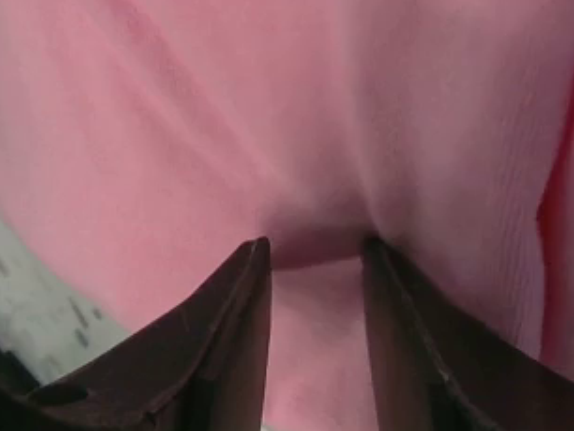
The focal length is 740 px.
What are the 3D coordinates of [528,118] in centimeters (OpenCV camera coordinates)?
(3.4, -1.3, 10.1)

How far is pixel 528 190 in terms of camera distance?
0.11 metres

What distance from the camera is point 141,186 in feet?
0.59

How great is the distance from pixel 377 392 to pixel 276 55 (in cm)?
6.3

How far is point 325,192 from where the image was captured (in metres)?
0.14

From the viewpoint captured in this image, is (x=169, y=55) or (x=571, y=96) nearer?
(x=571, y=96)

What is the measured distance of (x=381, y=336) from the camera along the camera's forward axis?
0.13 meters

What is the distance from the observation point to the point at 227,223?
0.541 ft

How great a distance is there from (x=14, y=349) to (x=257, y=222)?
19.56 inches

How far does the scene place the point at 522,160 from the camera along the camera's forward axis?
4.10 inches

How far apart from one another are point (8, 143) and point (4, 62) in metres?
0.03

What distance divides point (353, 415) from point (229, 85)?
7.5 centimetres

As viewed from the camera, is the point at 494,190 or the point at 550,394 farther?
the point at 494,190

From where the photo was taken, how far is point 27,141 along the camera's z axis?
0.22 meters

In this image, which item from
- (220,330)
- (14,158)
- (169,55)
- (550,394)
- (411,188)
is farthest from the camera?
(14,158)

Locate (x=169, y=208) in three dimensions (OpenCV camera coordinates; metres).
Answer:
(-0.027, -0.002, 0.176)

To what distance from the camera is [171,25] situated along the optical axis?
145 mm

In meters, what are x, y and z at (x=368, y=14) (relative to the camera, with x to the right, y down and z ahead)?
(0.013, -0.031, 0.111)

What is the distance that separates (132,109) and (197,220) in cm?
3.1

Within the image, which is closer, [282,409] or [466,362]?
[466,362]

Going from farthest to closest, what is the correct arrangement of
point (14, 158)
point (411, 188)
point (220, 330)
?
point (14, 158) → point (411, 188) → point (220, 330)

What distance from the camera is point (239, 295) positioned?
4.39 inches

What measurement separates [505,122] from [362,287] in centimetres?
5.6
